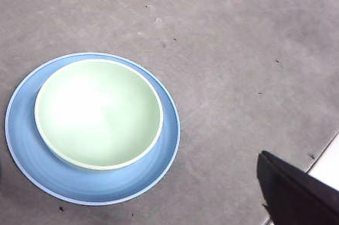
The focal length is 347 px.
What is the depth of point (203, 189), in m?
0.40
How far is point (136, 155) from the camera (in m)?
0.39
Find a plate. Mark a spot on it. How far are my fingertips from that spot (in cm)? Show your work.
Where the fingertips would meet: at (133, 163), depth ≈ 12.3 cm
Plate: at (164, 143), depth ≈ 41.4 cm
Forward = object depth - fingertip depth = 41.4 - 12.3 = 29.1 cm
Right of the fingertips ≈ 4.0 cm
Down from the fingertips ≈ 4.7 cm
Distance = sqrt(forward^2 + right^2 + down^2) = sqrt(29.1^2 + 4.0^2 + 4.7^2) = 29.7 cm
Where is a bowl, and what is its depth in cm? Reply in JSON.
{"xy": [99, 113], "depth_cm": 43.3}
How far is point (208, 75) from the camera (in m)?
0.51
